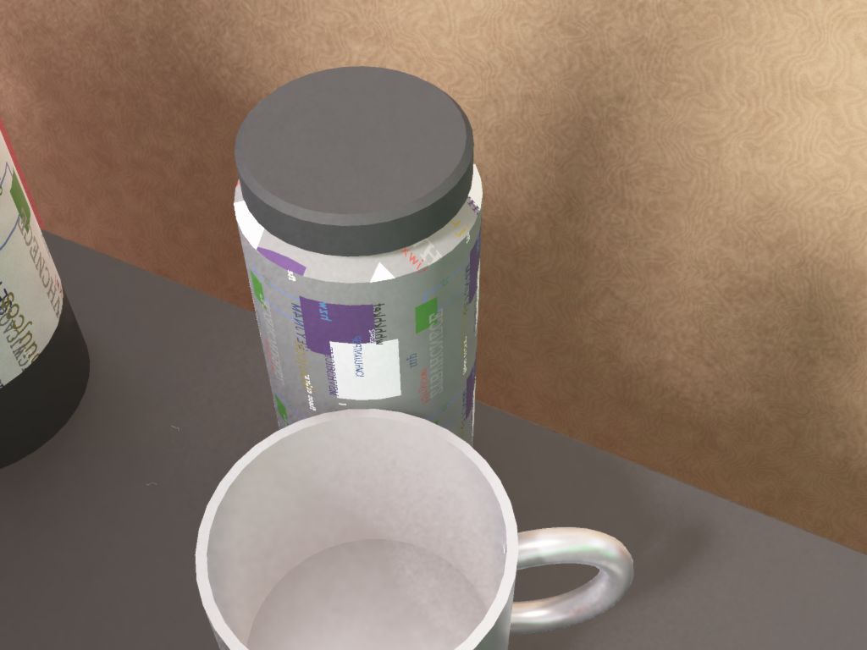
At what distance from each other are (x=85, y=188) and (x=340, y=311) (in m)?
0.906

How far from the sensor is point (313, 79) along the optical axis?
0.302m

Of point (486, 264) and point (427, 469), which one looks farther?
point (486, 264)

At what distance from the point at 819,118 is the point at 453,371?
1.435ft

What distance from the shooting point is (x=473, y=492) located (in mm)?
321

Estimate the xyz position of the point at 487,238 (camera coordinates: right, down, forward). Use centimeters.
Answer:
(4.4, -7.1, 89.1)

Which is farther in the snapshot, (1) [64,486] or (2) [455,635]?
(1) [64,486]

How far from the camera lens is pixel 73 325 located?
41.1 centimetres

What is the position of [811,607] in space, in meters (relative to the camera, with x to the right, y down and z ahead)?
(0.126, 0.094, 0.363)

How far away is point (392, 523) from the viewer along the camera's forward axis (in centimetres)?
36.6

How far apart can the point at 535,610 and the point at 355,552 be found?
6.9 cm

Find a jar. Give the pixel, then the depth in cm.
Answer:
[363,245], 27.4 cm

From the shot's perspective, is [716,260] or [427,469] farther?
[716,260]

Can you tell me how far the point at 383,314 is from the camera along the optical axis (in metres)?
0.291

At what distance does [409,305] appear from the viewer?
0.291 m

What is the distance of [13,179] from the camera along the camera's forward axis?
0.354 meters

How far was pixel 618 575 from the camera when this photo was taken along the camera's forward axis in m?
0.314

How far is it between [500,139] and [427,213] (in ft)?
1.791
